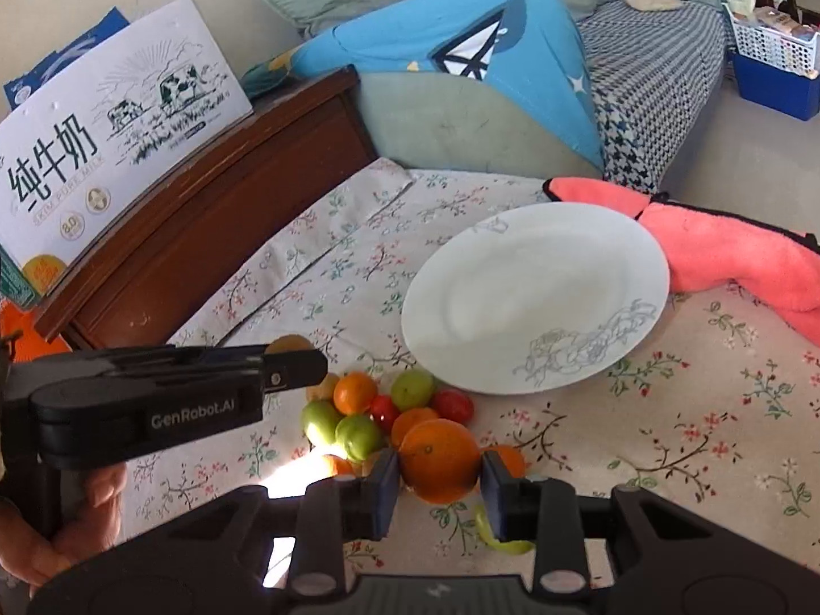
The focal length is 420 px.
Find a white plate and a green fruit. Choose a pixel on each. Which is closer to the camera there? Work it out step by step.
White plate: pixel (542, 294), depth ~ 30.8 cm
Green fruit: pixel (413, 389), depth ~ 26.4 cm
Depths: 26.4 < 30.8
Closer to the camera: green fruit
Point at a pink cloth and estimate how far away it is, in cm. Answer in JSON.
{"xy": [779, 258], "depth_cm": 20.8}
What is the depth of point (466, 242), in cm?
37.3
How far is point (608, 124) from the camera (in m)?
0.416
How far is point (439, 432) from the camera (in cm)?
14.2
